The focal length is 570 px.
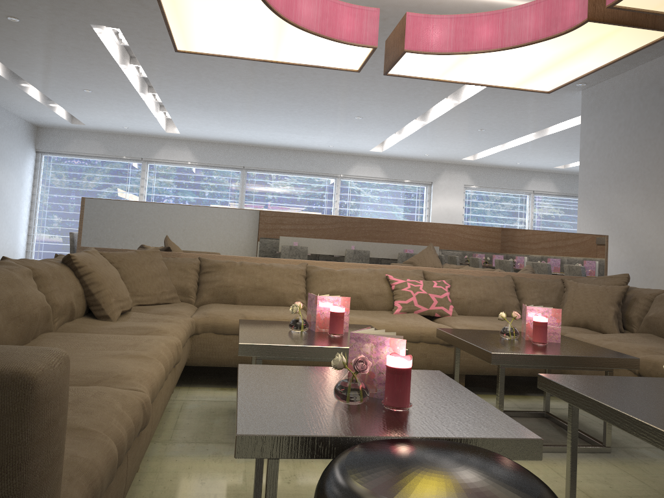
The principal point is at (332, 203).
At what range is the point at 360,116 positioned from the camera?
749 centimetres

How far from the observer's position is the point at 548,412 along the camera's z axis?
291 cm

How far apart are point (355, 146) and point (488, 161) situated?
2.52 m

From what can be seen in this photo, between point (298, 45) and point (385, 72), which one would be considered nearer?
point (298, 45)

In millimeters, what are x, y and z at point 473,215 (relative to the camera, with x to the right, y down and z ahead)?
(2755, 228, 11146)

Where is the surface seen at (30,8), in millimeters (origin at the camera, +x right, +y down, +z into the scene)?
(-2364, -1536, 4499)

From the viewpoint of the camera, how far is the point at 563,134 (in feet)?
25.6

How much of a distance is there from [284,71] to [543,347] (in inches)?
158

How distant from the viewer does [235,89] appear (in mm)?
6565

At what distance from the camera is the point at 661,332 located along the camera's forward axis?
317cm

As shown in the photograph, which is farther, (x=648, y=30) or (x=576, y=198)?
(x=576, y=198)

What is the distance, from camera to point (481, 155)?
10081 mm

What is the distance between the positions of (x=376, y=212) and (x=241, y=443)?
977 centimetres

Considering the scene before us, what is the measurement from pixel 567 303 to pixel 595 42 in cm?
158

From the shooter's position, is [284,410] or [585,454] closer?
[284,410]

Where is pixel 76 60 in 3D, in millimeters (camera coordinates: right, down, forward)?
(-2599, -1456, 5825)

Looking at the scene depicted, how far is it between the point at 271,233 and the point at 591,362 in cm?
220

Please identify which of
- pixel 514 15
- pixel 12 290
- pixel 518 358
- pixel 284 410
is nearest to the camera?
pixel 284 410

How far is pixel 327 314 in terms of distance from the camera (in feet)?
8.41

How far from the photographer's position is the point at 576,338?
10.5 feet

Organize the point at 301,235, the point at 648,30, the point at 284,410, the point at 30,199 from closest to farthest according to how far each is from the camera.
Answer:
the point at 284,410
the point at 648,30
the point at 301,235
the point at 30,199

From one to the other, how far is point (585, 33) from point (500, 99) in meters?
3.53

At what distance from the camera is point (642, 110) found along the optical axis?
15.8 ft
